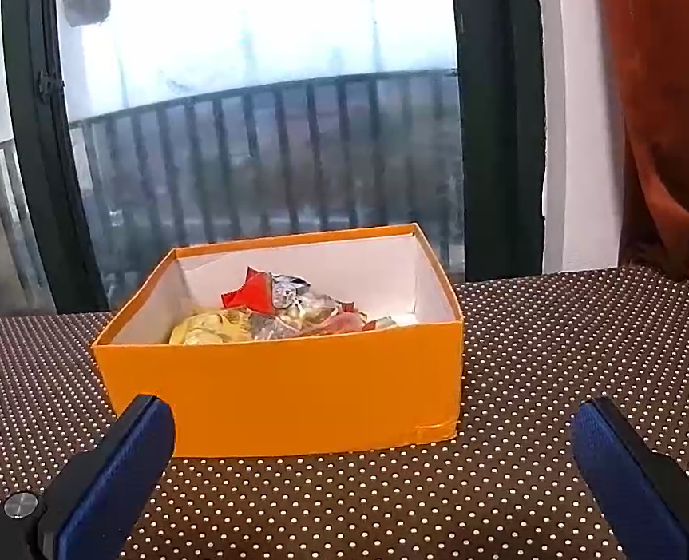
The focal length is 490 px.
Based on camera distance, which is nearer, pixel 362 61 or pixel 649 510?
pixel 649 510

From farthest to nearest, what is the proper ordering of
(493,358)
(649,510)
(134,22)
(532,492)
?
(134,22)
(493,358)
(532,492)
(649,510)

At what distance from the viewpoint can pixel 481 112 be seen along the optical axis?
741 mm

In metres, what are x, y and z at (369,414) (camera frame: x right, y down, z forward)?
(0.019, 0.105, 0.375)

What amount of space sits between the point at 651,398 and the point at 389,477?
260 millimetres

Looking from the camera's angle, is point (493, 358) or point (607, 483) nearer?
point (607, 483)

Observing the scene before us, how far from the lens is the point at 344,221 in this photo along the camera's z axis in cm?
85.3

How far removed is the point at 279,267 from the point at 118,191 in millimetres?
451

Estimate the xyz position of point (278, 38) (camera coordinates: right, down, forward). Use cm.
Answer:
(-11.2, -38.9, 72.5)

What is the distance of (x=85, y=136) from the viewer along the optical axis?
0.788m

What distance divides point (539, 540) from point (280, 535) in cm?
18.2

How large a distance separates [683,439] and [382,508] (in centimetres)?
26.5

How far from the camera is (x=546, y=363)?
47.7 cm

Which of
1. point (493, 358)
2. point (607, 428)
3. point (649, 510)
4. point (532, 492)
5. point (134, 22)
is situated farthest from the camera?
point (134, 22)

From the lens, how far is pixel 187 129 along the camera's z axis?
2.576ft

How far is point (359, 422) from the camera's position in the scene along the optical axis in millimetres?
379

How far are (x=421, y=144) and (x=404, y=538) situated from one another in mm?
640

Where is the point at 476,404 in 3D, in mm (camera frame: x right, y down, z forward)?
(121, 116, 435)

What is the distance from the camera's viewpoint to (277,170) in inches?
32.11

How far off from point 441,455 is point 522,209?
1.637 feet

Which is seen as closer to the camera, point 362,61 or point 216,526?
point 216,526

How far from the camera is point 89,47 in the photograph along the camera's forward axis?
721mm

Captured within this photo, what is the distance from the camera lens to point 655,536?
6.6cm
